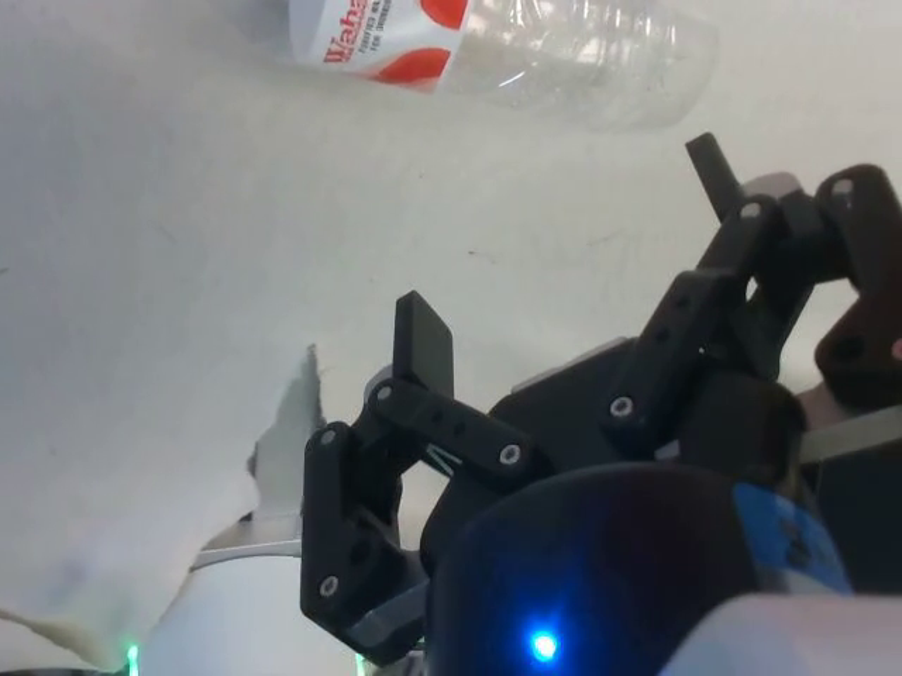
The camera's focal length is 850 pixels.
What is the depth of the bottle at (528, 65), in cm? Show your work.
Real size ≈ 15.6 cm
Edge pixels: (306, 65), (713, 65)
Apparent size = 713 - 306 = 407 px
Distance from the camera = focal length * real size / apparent size = 850 * 15.6 / 407 = 32.6 cm
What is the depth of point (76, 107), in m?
0.345
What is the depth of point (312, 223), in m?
0.413
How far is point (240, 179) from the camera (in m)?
0.386
